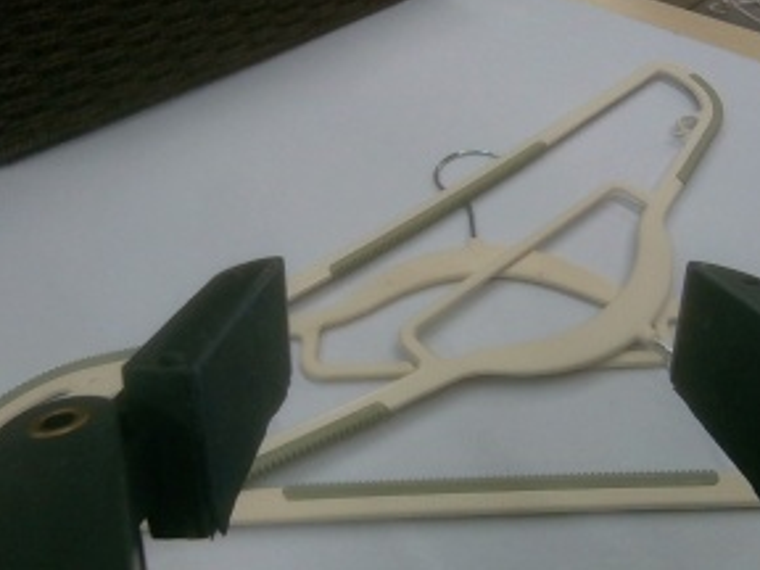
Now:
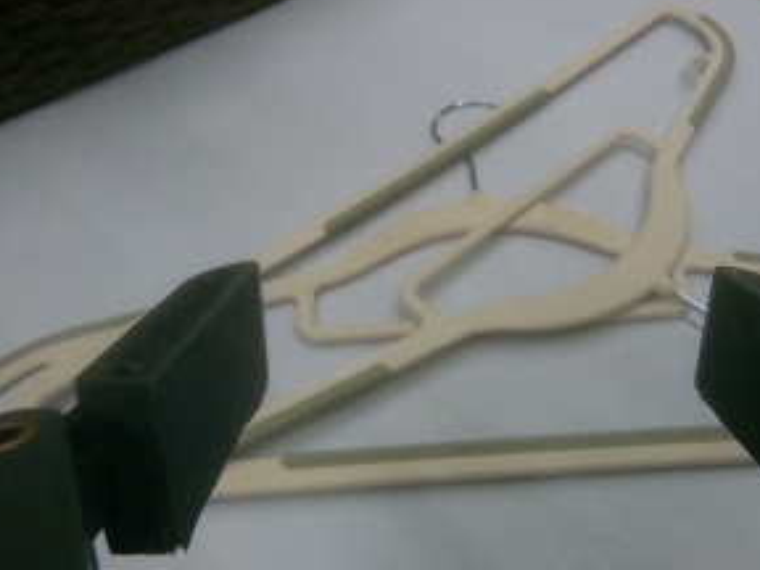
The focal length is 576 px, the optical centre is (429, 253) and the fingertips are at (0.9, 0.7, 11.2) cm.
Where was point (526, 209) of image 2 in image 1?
[521, 257]
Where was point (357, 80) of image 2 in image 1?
[365, 127]
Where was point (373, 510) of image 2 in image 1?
[366, 543]
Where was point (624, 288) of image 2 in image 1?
[610, 337]
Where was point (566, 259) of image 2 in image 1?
[556, 307]
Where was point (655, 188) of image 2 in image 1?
[643, 241]
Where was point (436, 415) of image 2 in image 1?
[429, 453]
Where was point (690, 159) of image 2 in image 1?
[677, 214]
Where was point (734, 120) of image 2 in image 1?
[720, 176]
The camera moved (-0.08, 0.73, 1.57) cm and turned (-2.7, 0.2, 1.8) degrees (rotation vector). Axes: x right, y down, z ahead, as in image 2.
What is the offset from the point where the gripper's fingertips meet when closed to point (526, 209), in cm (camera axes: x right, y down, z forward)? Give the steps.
Same point in image 1: (521, 257)
Lens distortion: small
Without the rotation = (521, 257) rotated by (2.7, -0.2, -1.8) degrees = (519, 227)
Parallax in y = 227 - 209 = 18 px
Pixels from centre = 227 - 253 = -26 px
Depth = (focal length * move down - pixels from centre * move ahead) / parallax = (576 * 0.73 - (-26) * 1.57) / 18 = (420.48 - (-40.82)) / 18 = 461.3 / 18 = 25.6 cm
Right of the camera = (x - centre x) * depth / focal length = (526 - 429) * 25.6 / 576 = 4.3 cm
Down from the camera = (y - centre y) * depth / focal length = (209 - 253) * 25.6 / 576 = -2.0 cm
Offset = (right, down, depth) - fingertips = (4.3, -2.0, 25.6) - (0.9, 0.7, 11.2) = (3.4, -2.7, 14.4) cm
Would closing now pinch that exact spot? no
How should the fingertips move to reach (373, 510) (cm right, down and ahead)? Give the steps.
Same point in image 1: (366, 543)
Lens distortion: small
Without the rotation = (366, 543) rotated by (2.7, -0.2, -1.8) degrees = (374, 512)
Parallax in y = 512 - 510 = 2 px, too small to triangulate
Estimated depth ≈ 17.9 cm
Right of the camera = (x - centre x) * depth / focal length = (373 - 429) * 17.9 / 576 = -1.7 cm
Down from the camera = (y - centre y) * depth / focal length = (510 - 253) * 17.9 / 576 = 8.0 cm
Offset = (right, down, depth) - fingertips = (-1.7, 8.0, 17.9) - (0.9, 0.7, 11.2) = (-2.6, 7.3, 6.7) cm
Would closing now pinch that exact spot? no
